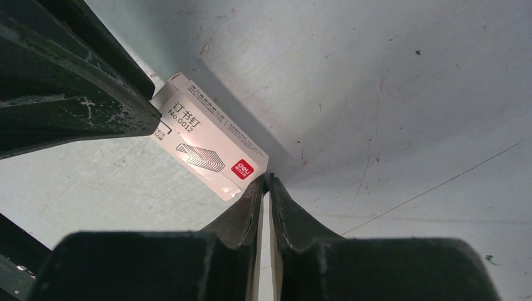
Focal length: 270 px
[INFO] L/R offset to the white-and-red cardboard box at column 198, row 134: 3 cm to the left
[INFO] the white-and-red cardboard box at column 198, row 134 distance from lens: 12 cm
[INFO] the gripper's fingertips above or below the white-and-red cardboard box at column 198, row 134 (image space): below
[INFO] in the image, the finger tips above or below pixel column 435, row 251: above
